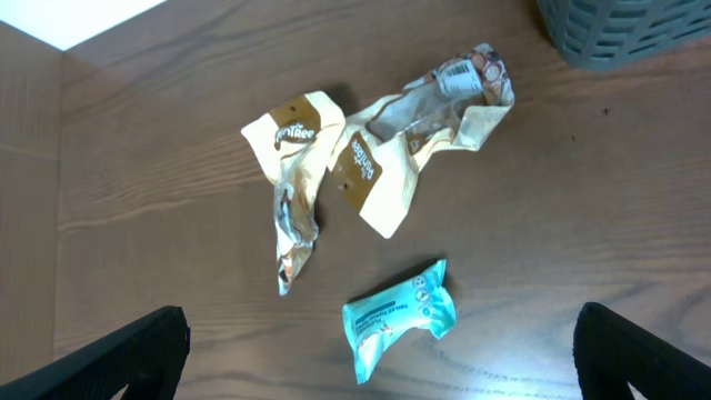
Query: Please tell me whether the spot at pixel (392,53) or the spot at pixel (570,293) is farther from the camera.
[A] the spot at pixel (392,53)
[B] the spot at pixel (570,293)
Result: [A] the spot at pixel (392,53)
Query: Please tell me whether the spot at pixel (559,61) or the spot at pixel (238,215) is farther from the camera.
[A] the spot at pixel (559,61)
[B] the spot at pixel (238,215)
Result: [B] the spot at pixel (238,215)
Query: Please tell me whether the spot at pixel (652,307) or the spot at pixel (532,49) is farther from the camera.
[A] the spot at pixel (652,307)
[B] the spot at pixel (532,49)
Result: [B] the spot at pixel (532,49)
Query: In this picture, how far from the camera is the spot at pixel (382,192)?
[A] 0.370 metres
[B] 0.635 metres
Result: [A] 0.370 metres
Query: Checking: how far is the spot at pixel (392,53) from the spot at pixel (382,192)?
[A] 0.182 metres
[B] 0.058 metres
[C] 0.032 metres
[D] 0.102 metres
Result: [A] 0.182 metres
Query: Tell me the distance between the spot at pixel (559,61) and the spot at pixel (570,293).
[A] 0.232 metres
[B] 0.507 metres
[C] 0.106 metres
Result: [A] 0.232 metres
